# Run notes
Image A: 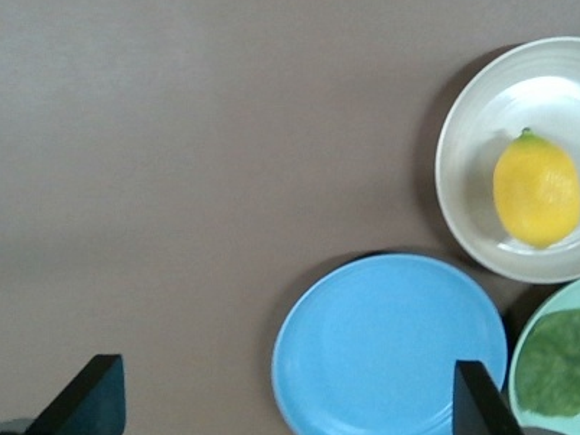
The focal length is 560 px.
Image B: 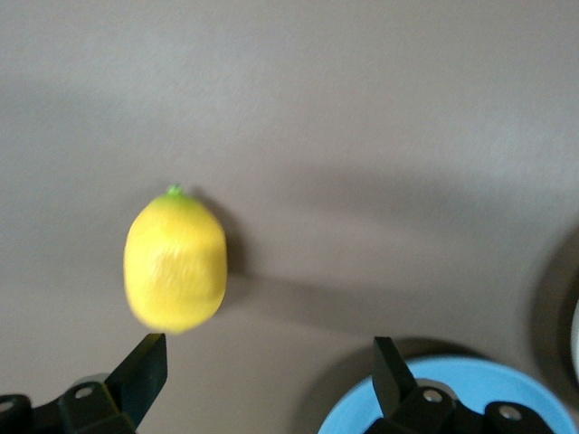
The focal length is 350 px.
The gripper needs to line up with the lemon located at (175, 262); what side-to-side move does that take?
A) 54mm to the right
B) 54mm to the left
B)

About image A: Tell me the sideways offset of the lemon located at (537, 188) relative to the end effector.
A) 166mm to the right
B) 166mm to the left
A)

